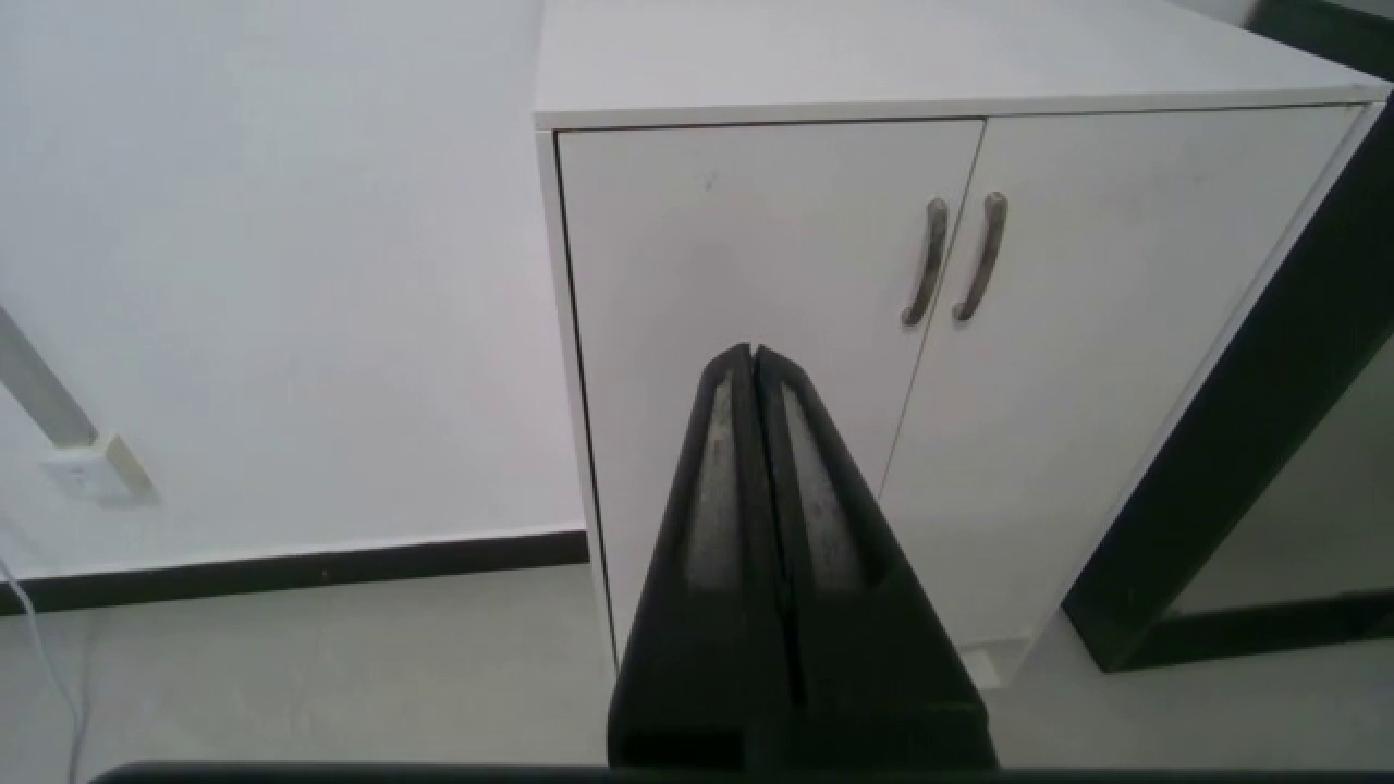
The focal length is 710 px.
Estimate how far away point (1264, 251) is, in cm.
42.7
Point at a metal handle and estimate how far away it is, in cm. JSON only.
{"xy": [994, 205], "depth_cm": 37.0}
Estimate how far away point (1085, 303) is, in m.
0.434
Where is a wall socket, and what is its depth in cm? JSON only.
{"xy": [99, 475], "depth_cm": 70.4}
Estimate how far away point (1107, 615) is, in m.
0.795
